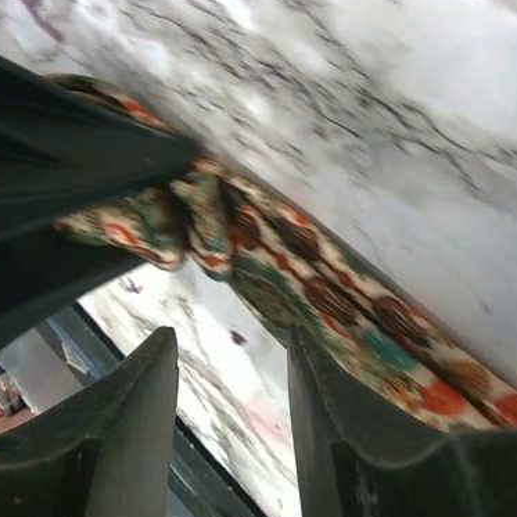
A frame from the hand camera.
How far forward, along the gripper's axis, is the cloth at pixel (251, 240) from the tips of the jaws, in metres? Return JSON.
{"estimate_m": 0.035}
